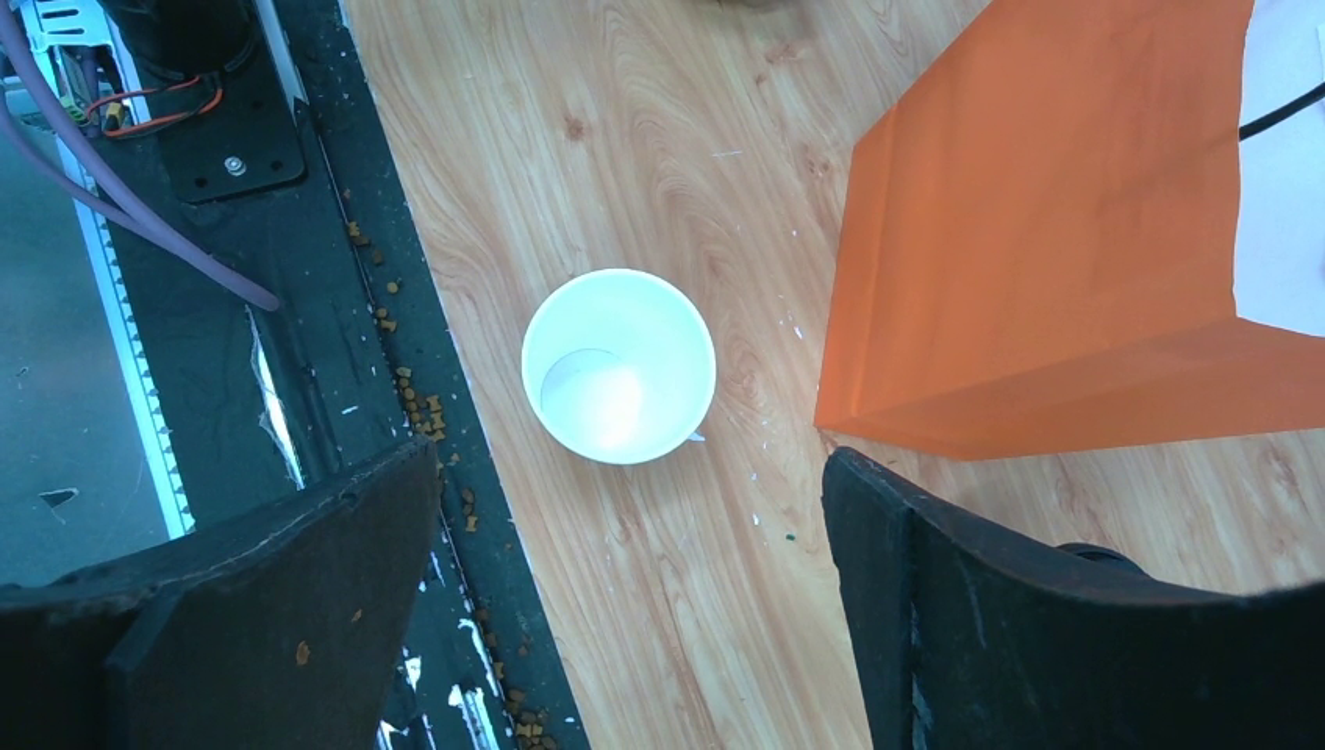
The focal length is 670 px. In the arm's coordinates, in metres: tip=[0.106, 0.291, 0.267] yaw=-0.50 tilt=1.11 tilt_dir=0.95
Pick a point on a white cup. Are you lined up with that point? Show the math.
White cup: at (619, 363)
Going straight down, the gripper lands at: (549, 496)
Offset right in the image ≈ 0.040 m
Offset up in the image ≈ 0.081 m
Image right, in the arm's axes = (cos(yaw), sin(yaw)) = (cos(-0.50), sin(-0.50)) = (0.878, -0.479)
Image up, in the arm's axes = (-sin(yaw), cos(yaw)) = (0.479, 0.878)
Move = offset right × image right + offset up × image up = 0.040 × (0.878, -0.479) + 0.081 × (0.479, 0.878) = (0.074, 0.052) m
New position = tip + move = (0.106, 0.291) + (0.074, 0.052) = (0.180, 0.343) m
Length of the move = √(0.074² + 0.052²) = 0.090 m
Lined up (within 0.02 m)? 0.090 ≥ 0.02, so no
